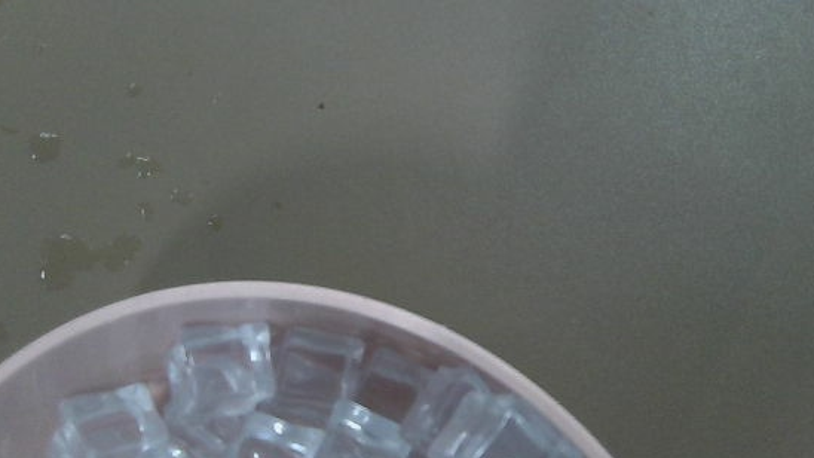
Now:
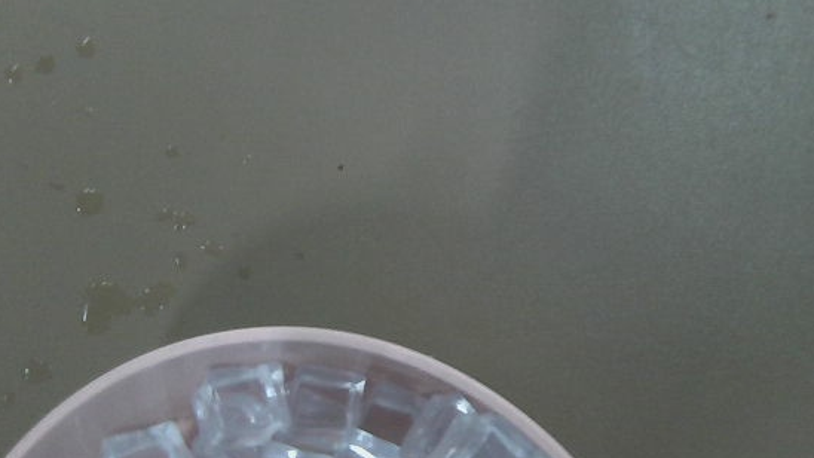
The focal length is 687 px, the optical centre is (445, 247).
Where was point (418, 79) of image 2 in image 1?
[407, 6]
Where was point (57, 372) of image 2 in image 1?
[14, 335]
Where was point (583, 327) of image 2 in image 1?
[592, 280]
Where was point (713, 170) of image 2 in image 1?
[737, 104]
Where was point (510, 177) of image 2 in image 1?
[511, 115]
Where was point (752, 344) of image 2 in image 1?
[778, 296]
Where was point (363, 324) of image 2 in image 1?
[350, 280]
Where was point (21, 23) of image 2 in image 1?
out of view
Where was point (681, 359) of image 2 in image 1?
[700, 313]
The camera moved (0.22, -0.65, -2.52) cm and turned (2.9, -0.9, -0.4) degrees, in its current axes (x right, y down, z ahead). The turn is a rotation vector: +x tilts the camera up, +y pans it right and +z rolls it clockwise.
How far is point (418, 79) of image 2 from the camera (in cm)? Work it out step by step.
In image 1: (407, 6)
Lens distortion: small
With the camera's turn undone = (407, 6) rotated by (-2.9, 0.9, 0.4) degrees = (420, 44)
Shift in y = 44 - 79 = -35 px
Pixels from centre = 44 - 247 = -203 px
Depth = (focal length × move down - pixels from centre × move ahead) / shift = (687 × (-0.65) - (-203) × (-2.52)) / (-35) = (-446.55 - 511.56) / (-35) = -958.11 / (-35) = 27.4 cm
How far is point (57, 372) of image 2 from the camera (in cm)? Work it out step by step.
In image 1: (14, 335)
Lens distortion: small
With the camera's turn undone = (14, 335) rotated by (-2.9, 0.9, 0.4) degrees = (25, 367)
Shift in x = 25 - 57 = -32 px
Pixels from centre = 25 - 445 = -420 px
Depth = (focal length × move right - pixels from centre × move ahead) / shift = (687 × 0.22 - (-420) × (-2.52)) / (-32) = (151.14 - 1058.4) / (-32) = -907.26 / (-32) = 28.4 cm
